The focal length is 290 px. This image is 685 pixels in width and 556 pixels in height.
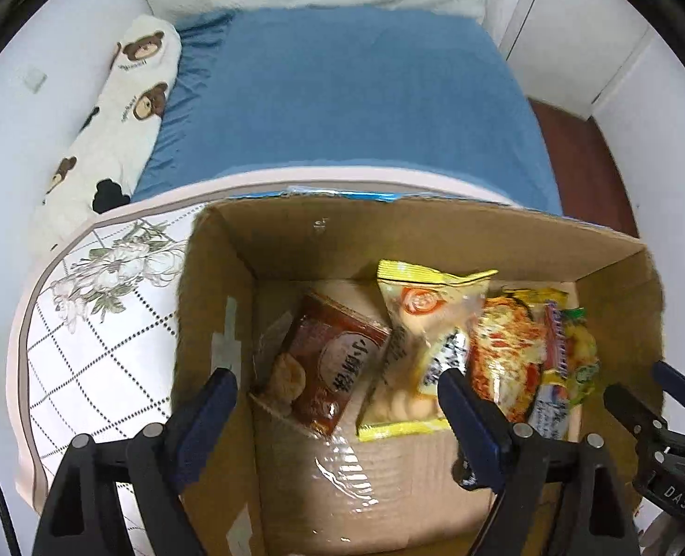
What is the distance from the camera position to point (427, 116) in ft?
2.13

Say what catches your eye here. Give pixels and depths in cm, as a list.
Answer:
- table (96, 360): 16.8 cm
- bed (342, 100): 65.8 cm
- brown biscuit packet (333, 366): 18.0 cm
- open cardboard box (213, 301): 12.5 cm

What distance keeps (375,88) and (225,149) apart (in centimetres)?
44.3

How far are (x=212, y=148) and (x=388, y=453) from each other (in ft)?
2.42

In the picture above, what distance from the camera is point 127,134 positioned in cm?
58.6

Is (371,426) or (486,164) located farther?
(486,164)

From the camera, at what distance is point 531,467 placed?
49 mm

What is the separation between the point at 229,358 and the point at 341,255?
3.36 inches

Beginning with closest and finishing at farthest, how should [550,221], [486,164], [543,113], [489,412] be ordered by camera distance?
[489,412] → [550,221] → [486,164] → [543,113]

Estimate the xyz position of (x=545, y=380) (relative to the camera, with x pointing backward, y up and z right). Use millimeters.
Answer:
(-165, -75, 153)

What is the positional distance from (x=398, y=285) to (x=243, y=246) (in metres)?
0.09

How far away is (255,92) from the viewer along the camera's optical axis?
0.67 metres

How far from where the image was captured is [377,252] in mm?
160

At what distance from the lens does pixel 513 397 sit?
164 mm

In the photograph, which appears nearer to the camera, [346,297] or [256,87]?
[346,297]

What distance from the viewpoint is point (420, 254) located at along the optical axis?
0.16m

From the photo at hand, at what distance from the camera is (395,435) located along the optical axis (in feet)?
0.58

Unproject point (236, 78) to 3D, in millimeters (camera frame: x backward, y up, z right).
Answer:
(-681, 620, -317)
